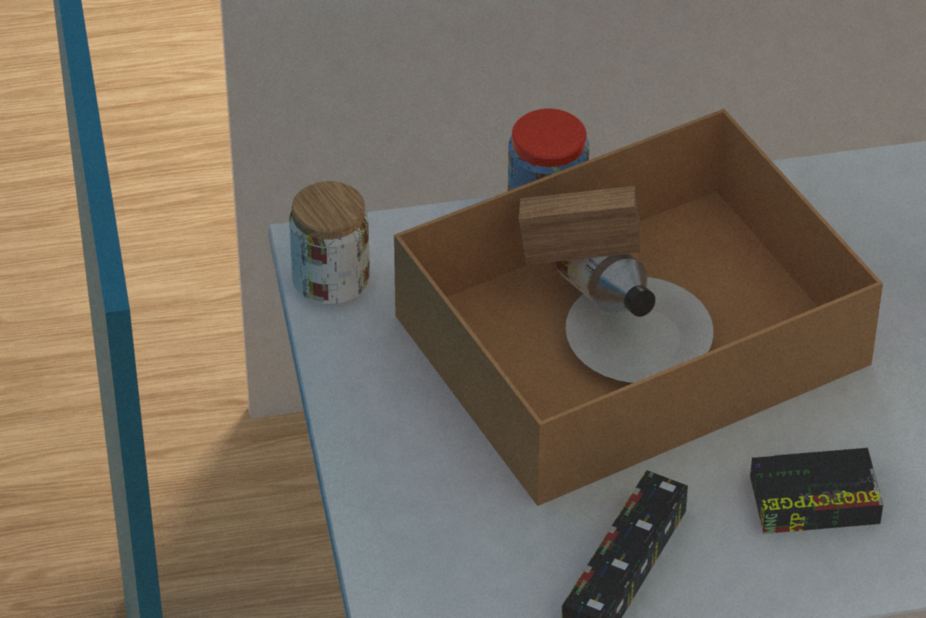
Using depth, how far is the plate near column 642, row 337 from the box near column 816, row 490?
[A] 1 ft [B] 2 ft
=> A
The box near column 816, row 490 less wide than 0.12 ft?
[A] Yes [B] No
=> B
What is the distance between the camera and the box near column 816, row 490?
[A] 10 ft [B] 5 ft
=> A
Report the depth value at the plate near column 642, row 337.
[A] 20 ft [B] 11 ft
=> B
